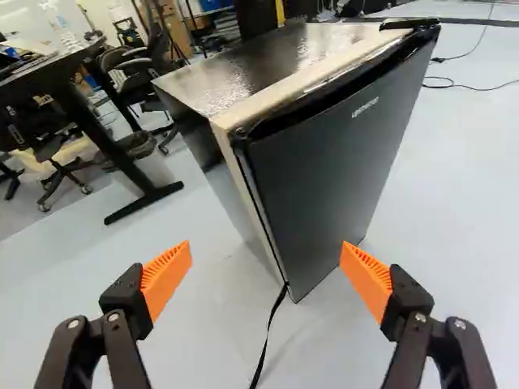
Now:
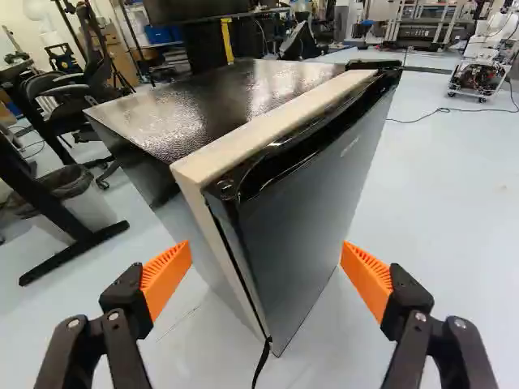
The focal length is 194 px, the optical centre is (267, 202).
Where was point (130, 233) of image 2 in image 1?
[184, 192]
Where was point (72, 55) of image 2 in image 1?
[136, 29]
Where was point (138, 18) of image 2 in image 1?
out of view
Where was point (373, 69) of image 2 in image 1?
[407, 28]
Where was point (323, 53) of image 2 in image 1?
[390, 5]
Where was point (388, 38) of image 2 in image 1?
out of view
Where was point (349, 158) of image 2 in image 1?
[367, 120]
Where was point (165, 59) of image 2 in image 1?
[216, 27]
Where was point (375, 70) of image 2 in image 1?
[409, 30]
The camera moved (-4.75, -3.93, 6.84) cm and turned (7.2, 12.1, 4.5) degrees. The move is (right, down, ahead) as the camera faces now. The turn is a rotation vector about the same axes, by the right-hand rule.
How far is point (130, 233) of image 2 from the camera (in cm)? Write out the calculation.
Match in image 1: (184, 192)
Lens distortion: small
With the camera's turn undone = (184, 192) rotated by (-7.2, -12.1, -4.5) degrees = (130, 226)
Disparity in y = 226 - 233 = -7 px, too small to triangulate
Depth ≈ 112.9 cm
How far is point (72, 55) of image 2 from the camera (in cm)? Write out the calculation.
Match in image 1: (136, 29)
Lens distortion: too large to triangulate
Depth ≈ 205.9 cm
